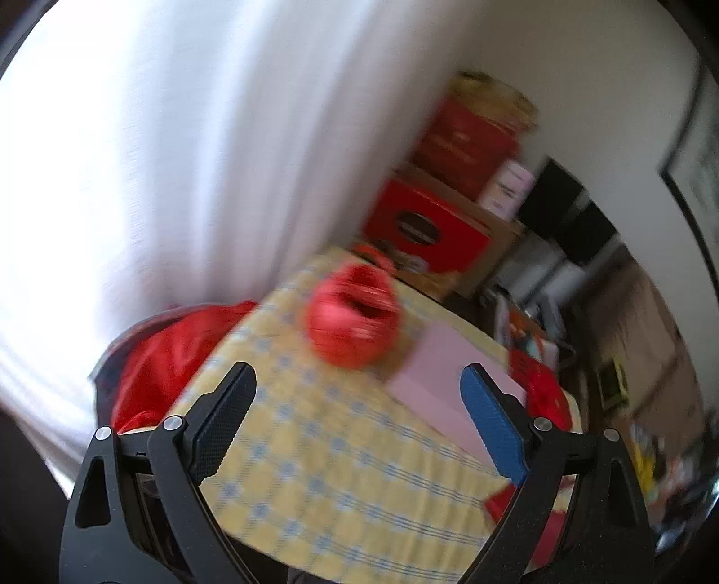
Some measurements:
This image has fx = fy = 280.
The spot at pixel [442, 222] lies at roughly 60.2 cm from the camera.
The spot at pixel [516, 192] sits 61.9 cm from the camera.
The spot at pixel [442, 222] lies at a distance from the spot at pixel [296, 132] of about 42.4 cm.
